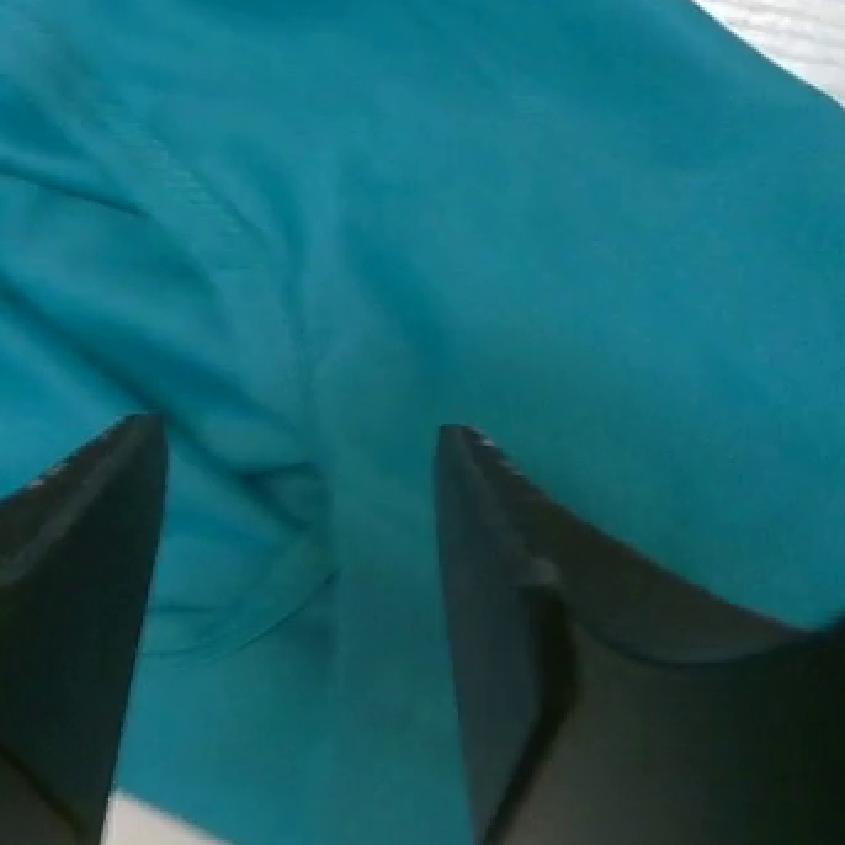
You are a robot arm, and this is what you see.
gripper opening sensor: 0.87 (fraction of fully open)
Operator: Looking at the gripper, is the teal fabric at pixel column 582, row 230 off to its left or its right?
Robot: Right.
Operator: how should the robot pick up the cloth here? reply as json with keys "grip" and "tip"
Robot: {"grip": "gentle pinch", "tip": "grab a raised fold and lift slowly so it doesn't slip or snag"}
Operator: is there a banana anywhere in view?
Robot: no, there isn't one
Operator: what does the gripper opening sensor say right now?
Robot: 0.87 of fully open
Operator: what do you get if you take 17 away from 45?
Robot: it's 28
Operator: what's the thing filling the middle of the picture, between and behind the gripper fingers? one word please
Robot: fabric
